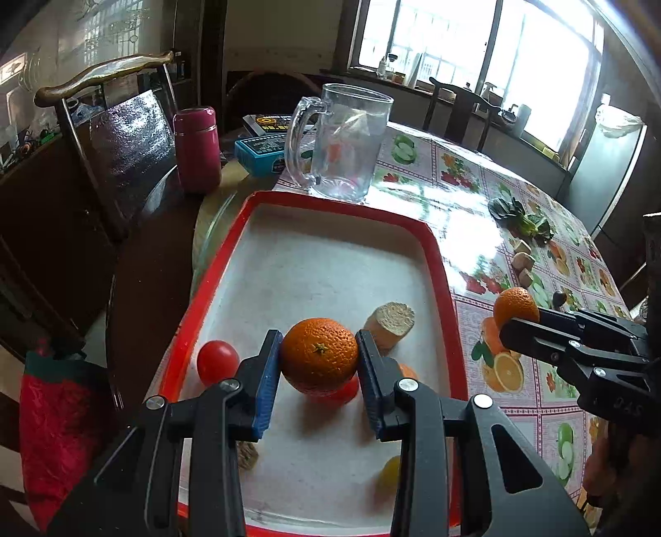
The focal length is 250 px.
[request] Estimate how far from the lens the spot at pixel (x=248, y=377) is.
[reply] roughly 0.084 m
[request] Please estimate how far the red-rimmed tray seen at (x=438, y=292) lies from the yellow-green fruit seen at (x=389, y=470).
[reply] roughly 0.168 m
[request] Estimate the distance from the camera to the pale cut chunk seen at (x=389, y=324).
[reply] roughly 0.183 m
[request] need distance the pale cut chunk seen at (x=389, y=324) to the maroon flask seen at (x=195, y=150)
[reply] roughly 0.337 m
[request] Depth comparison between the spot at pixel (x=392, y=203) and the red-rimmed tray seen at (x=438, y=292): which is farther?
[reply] the spot at pixel (x=392, y=203)
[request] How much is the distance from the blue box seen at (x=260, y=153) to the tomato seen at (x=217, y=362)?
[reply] roughly 0.295 m
